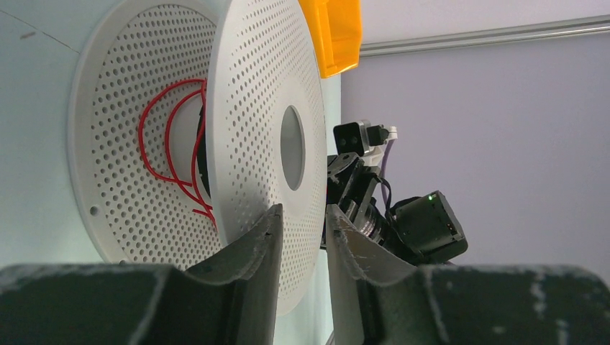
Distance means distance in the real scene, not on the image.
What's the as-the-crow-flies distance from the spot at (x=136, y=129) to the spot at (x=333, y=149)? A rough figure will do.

0.56 m.

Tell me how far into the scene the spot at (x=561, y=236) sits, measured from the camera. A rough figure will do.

0.72 m.

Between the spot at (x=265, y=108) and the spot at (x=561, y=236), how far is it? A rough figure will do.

0.87 m.

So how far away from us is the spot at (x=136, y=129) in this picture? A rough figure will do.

0.16 m.

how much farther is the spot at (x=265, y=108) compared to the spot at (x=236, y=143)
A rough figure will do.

0.03 m.

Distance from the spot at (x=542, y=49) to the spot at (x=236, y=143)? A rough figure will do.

0.96 m.

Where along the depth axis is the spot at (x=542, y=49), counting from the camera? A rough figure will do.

0.78 m.

